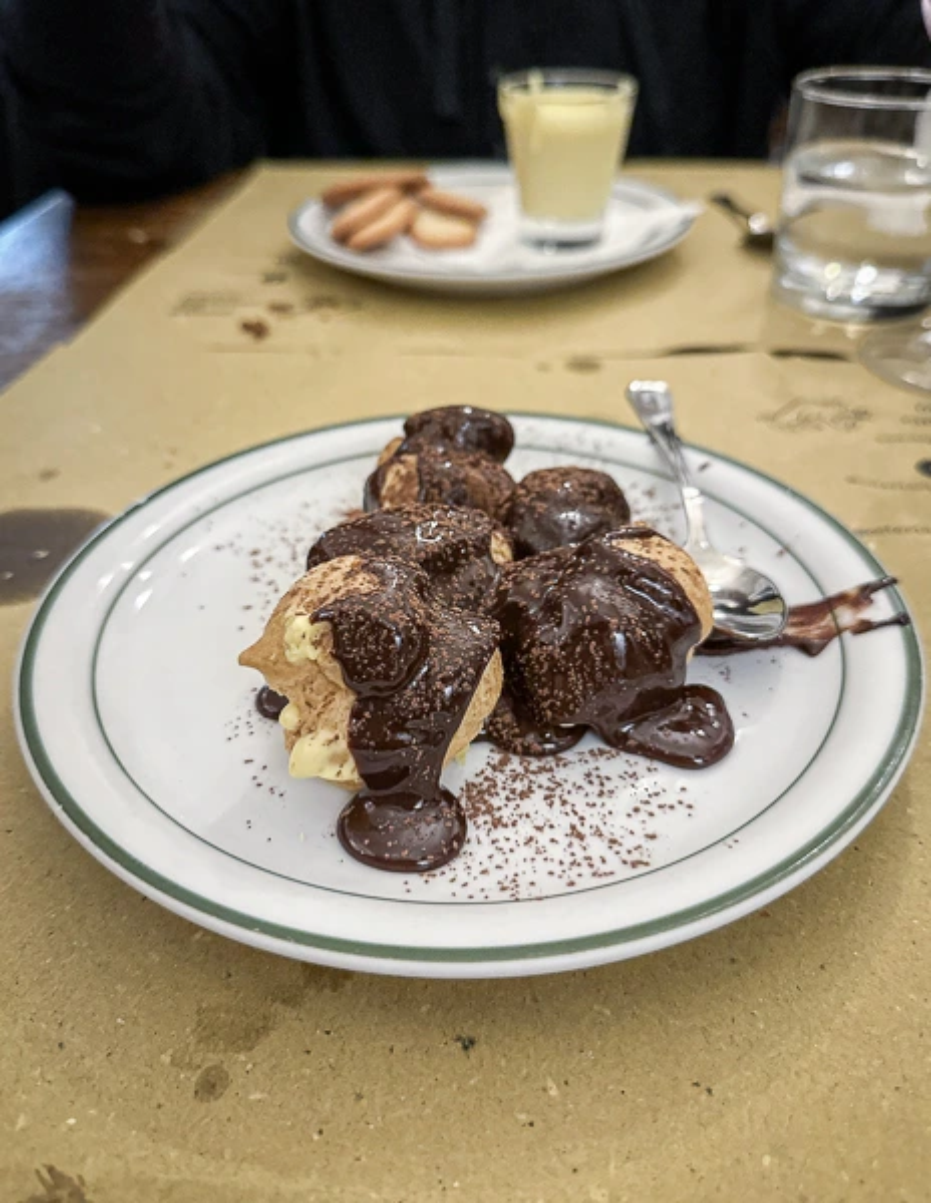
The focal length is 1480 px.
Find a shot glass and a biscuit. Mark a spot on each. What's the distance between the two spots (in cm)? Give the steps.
Shot glass: pixel (564, 149), depth ≈ 61.6 cm
Biscuit: pixel (372, 183), depth ≈ 67.0 cm
Difference across the image ≈ 8.4 cm
Depth difference = 67.0 − 61.6 = 5.4 cm
Distance = √(difference across the image² + depth difference²) = √(8.4² + 5.4²) = 10.0 cm
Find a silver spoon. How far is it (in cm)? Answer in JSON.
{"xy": [721, 570], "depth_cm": 38.7}
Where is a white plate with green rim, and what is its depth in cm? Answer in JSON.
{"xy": [540, 825], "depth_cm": 31.6}
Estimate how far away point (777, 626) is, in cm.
36.1
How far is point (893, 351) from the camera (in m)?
0.551
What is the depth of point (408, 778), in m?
0.316
